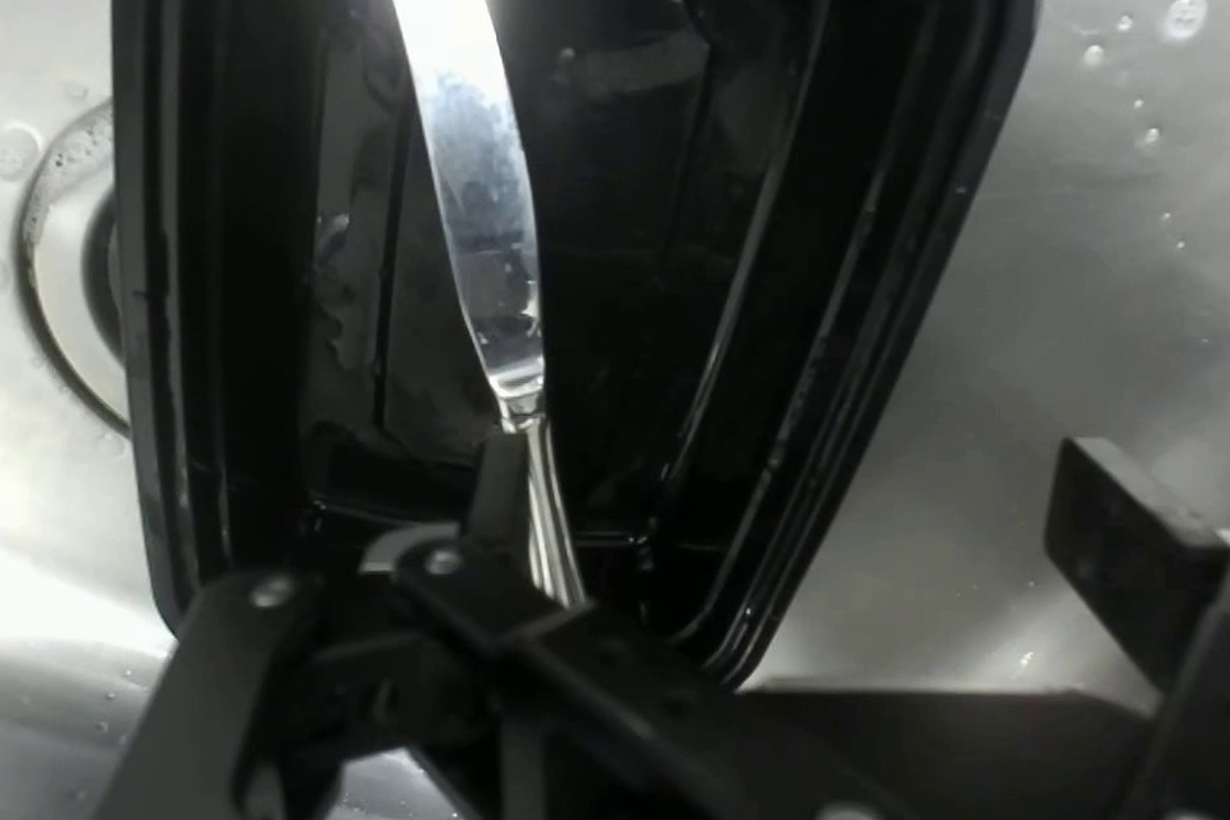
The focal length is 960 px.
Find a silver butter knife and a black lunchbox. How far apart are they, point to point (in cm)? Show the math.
Silver butter knife: at (482, 171), depth: about 19.9 cm
Black lunchbox: at (895, 156), depth: about 18.4 cm
Difference across the image: about 8.1 cm
Depth difference = 19.9 - 18.4 = 1.5 cm
Total distance = sqrt(difference across the image^2 + depth difference^2) = sqrt(8.1^2 + 1.5^2) = 8.2 cm
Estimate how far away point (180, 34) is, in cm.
16.2
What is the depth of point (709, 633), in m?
0.256
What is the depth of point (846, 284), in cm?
20.1
